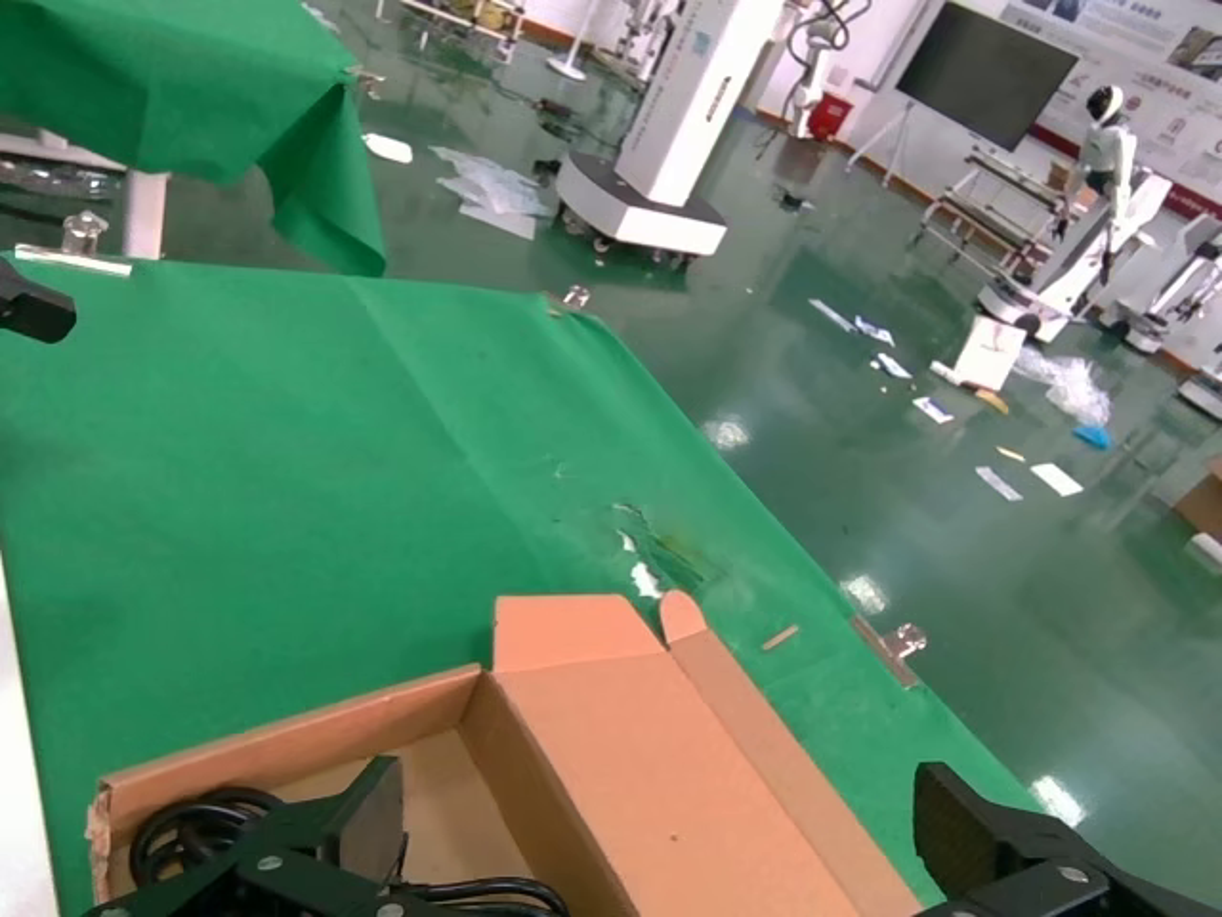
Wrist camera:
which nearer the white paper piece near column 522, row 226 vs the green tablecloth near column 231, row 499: the green tablecloth
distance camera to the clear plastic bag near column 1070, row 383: 451.5 centimeters
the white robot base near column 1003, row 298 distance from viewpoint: 486.8 centimeters
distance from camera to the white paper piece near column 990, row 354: 358.1 centimeters
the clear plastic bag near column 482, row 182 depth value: 321.6 centimeters
